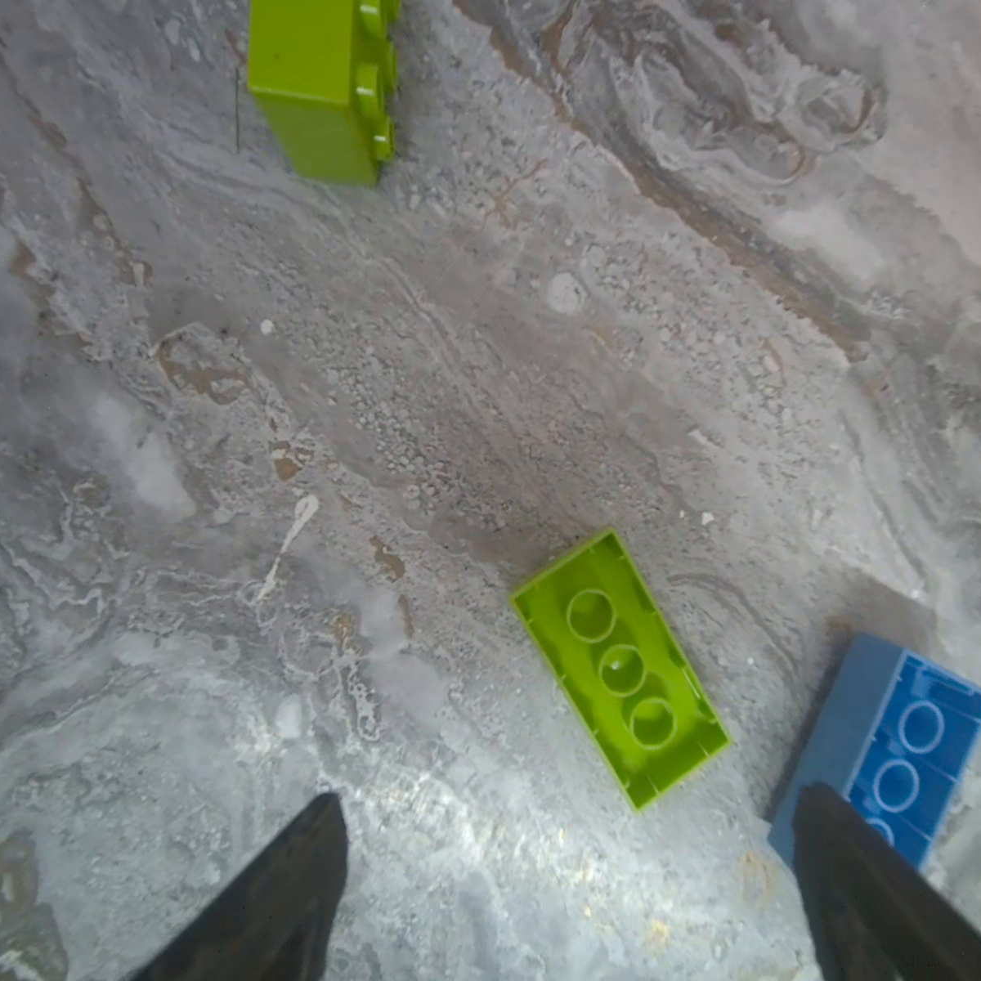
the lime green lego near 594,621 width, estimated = 31 mm.
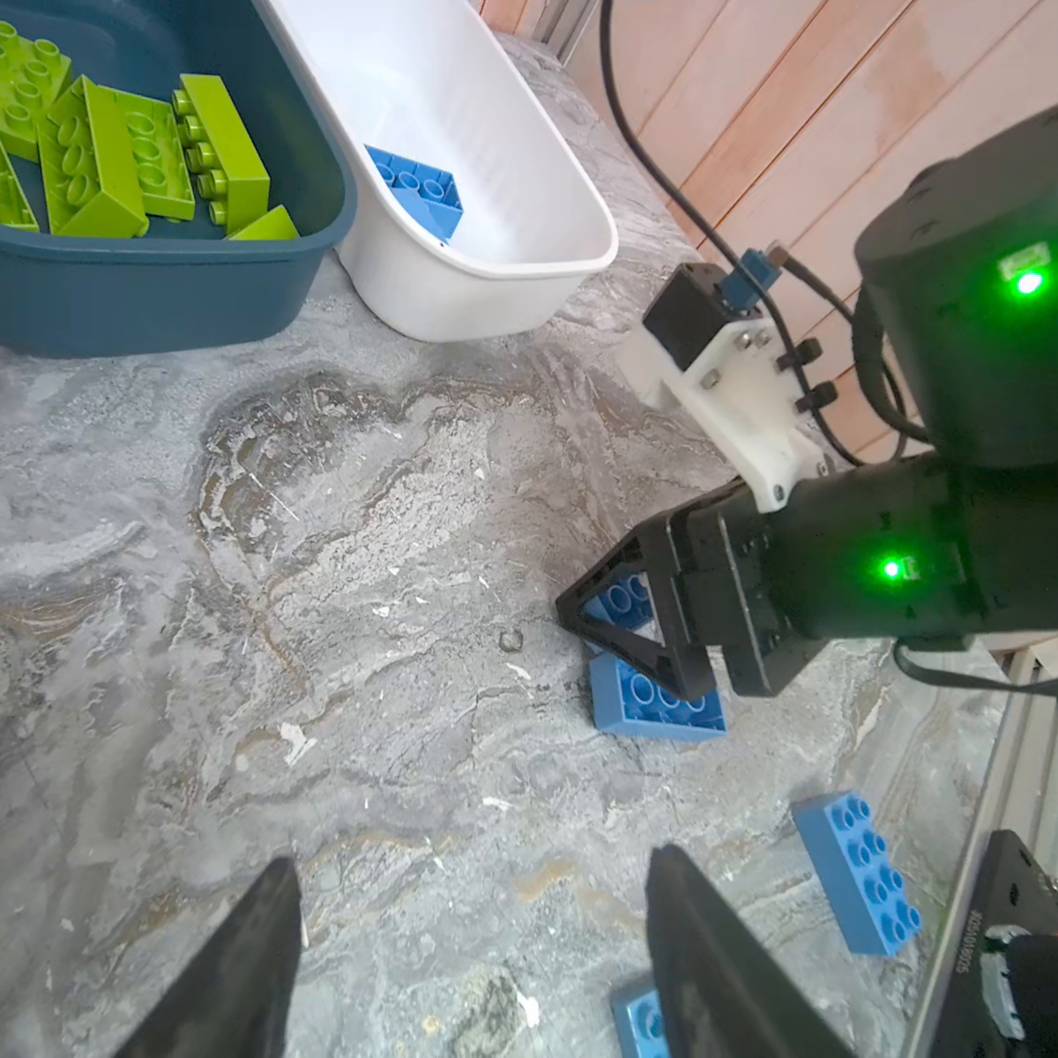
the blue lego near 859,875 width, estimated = 36 mm.
